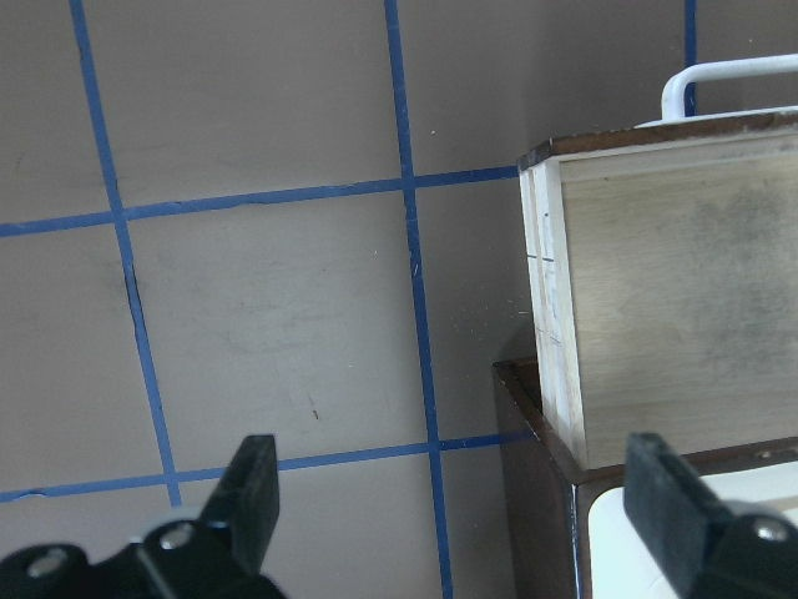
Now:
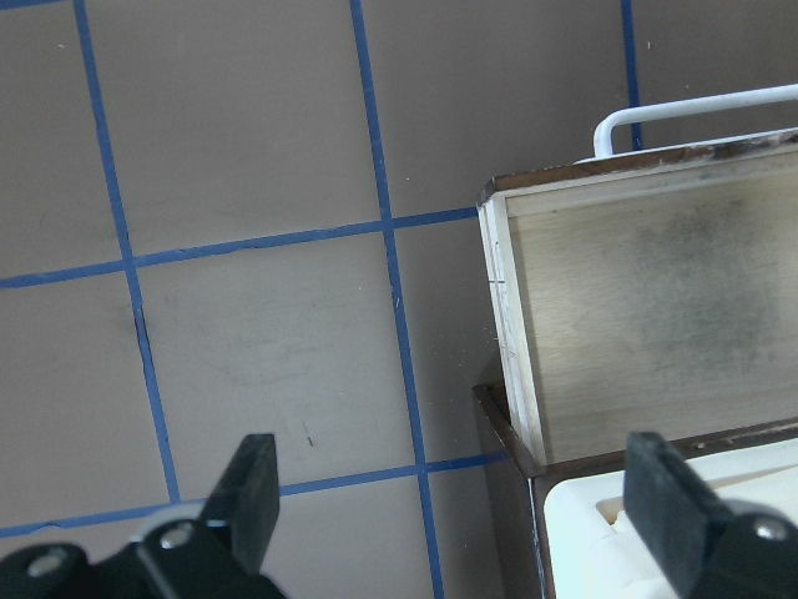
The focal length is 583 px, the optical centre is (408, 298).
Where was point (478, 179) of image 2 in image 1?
[514, 135]
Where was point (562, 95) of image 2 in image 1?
[612, 43]
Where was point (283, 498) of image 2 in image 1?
[285, 474]
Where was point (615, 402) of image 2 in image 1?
[658, 394]
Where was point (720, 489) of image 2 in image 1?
[793, 510]
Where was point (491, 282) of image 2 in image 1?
[531, 257]
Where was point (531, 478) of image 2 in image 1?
[576, 485]
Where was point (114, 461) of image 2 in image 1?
[103, 429]
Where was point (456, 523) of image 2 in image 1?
[468, 503]
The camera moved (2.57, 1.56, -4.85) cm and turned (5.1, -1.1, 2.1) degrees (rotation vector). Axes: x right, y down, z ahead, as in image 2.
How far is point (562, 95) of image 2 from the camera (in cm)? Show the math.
Match in image 1: (612, 43)
Lens distortion: small
With the camera's turn undone = (612, 43) rotated by (-5.1, 1.1, -2.1) degrees = (609, 94)
Disparity in x = 609 - 562 = 47 px
Pixels from centre = 609 - 408 = 201 px
Depth = (focal length * move right - pixels from centre * move ahead) / disparity = (583 * 2.57 - 201 * (-4.85)) / 47 = (1498.31 - (-974.85)) / 47 = 2473.16 / 47 = 52.6 cm
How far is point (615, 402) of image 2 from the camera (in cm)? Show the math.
Match in image 1: (658, 394)
Lens distortion: small
With the camera's turn undone = (658, 394) rotated by (-5.1, 1.1, -2.1) degrees = (681, 440)
Disparity in x = 681 - 615 = 66 px
Pixels from centre = 681 - 408 = 273 px
Depth = (focal length * move right - pixels from centre * move ahead) / disparity = (583 * 2.57 - 273 * (-4.85)) / 66 = (1498.31 - (-1324.05)) / 66 = 2822.36 / 66 = 42.8 cm
